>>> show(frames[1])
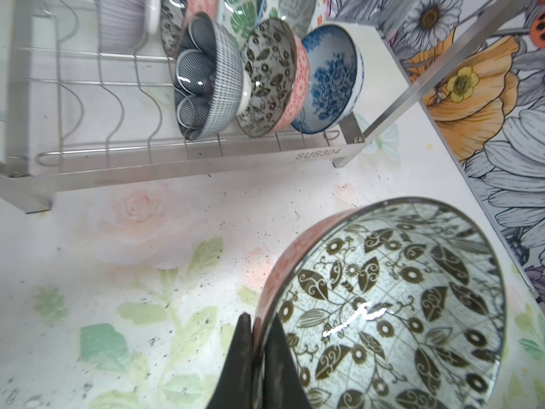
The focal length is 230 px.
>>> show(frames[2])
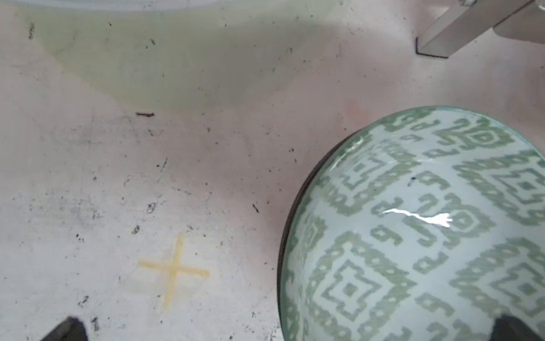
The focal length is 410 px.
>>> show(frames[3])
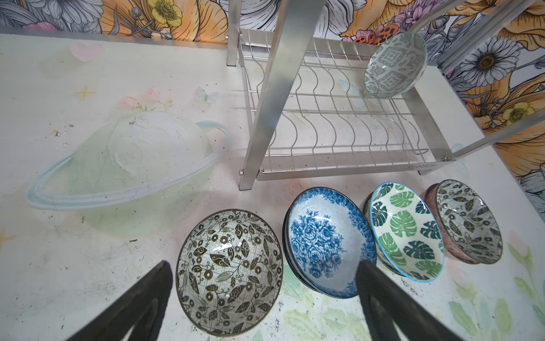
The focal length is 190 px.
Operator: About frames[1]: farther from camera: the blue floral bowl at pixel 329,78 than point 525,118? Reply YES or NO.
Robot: NO
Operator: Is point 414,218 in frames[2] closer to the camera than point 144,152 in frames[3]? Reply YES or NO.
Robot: YES
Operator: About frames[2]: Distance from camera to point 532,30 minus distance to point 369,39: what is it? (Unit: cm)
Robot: -4.4
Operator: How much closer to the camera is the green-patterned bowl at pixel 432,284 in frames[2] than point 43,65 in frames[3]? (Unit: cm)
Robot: 12.6
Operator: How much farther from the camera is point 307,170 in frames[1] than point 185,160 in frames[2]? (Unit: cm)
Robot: 13.5
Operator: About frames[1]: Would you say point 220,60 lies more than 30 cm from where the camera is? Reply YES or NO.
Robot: NO
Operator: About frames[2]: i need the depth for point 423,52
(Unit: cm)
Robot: 22.8
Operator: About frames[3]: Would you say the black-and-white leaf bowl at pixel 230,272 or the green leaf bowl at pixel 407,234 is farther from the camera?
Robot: green leaf bowl
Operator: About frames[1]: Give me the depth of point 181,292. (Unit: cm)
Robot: 23.9
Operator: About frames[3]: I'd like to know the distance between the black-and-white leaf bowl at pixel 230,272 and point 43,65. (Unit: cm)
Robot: 45.0
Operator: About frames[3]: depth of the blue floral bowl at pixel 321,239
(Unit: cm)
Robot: 27.4
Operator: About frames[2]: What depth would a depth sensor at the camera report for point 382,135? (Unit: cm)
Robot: 15.8
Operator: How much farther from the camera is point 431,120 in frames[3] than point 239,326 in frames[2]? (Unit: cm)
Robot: 16.2
